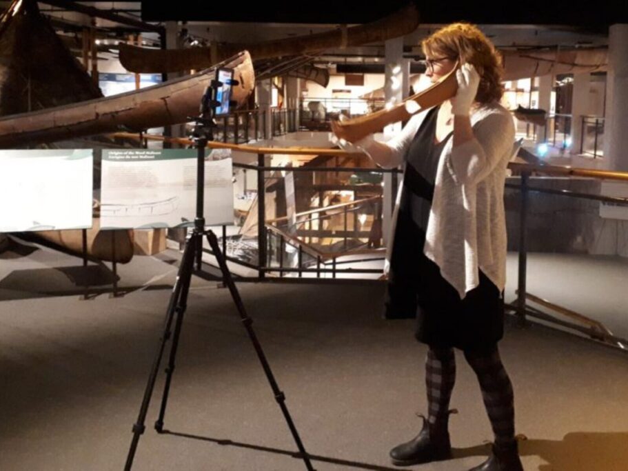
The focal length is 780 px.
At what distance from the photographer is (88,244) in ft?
17.8

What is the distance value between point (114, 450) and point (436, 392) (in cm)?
112

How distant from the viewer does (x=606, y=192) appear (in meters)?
10.1

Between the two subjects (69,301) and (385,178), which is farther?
(385,178)

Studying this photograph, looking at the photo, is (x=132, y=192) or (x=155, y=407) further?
(x=132, y=192)

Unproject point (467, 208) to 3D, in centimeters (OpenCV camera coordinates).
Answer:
(42, -7, 215)

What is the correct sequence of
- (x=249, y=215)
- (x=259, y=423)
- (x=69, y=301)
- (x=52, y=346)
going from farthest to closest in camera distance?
1. (x=249, y=215)
2. (x=69, y=301)
3. (x=52, y=346)
4. (x=259, y=423)

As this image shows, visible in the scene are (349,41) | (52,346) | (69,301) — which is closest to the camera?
(52,346)

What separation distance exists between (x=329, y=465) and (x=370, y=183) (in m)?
6.70

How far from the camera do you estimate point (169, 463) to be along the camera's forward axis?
2581 millimetres

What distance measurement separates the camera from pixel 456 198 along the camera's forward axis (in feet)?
7.09

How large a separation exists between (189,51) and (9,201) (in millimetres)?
4915

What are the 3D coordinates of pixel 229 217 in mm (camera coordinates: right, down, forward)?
(-501, -106, 4609)

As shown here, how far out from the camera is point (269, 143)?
735 inches

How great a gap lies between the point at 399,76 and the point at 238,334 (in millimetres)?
7976

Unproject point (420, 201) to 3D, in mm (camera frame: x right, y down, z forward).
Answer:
(315, -102, 2295)

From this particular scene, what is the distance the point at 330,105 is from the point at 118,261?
25.1 metres

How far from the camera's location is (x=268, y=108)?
1957 cm

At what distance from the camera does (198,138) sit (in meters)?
2.42

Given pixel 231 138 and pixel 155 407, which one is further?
pixel 231 138

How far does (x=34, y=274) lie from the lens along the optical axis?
5.21m

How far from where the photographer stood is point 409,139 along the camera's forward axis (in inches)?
95.0

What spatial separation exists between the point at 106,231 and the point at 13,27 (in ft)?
7.52
